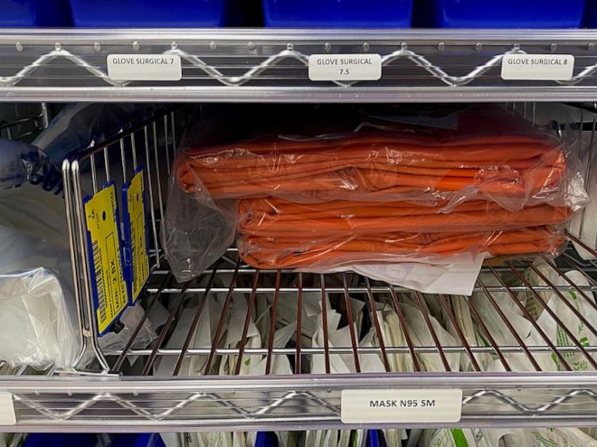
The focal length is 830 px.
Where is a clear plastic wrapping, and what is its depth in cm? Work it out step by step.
Position in the image: (383, 191)
Endpoints: (176, 199), (578, 181)
Span in the image = √((578 - 176)² + (199 - 181)²) = 402 px
Real span ≈ 37.7 cm
Depth = focal length × real span / span in the image = 830 × 37.7 / 402 = 77.8 cm
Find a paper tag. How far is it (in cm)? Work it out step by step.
Position in the image: (106, 256)
Endpoints: (102, 190), (104, 332)
Span in the image = √((104 - 102)² + (332 - 190)²) = 142 px
Real span ≈ 11.8 cm
Depth = focal length × real span / span in the image = 830 × 11.8 / 142 = 69.0 cm
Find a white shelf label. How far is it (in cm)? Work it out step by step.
Position in the image: (401, 405)
Endpoints: (341, 406), (460, 405)
Span in the image = √((460 - 341)² + (406 - 405)²) = 119 px
Real span ≈ 9.6 cm
Depth = focal length × real span / span in the image = 830 × 9.6 / 119 = 67.0 cm
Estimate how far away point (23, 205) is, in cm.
77.1
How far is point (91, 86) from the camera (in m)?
0.609
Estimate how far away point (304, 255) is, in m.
0.804
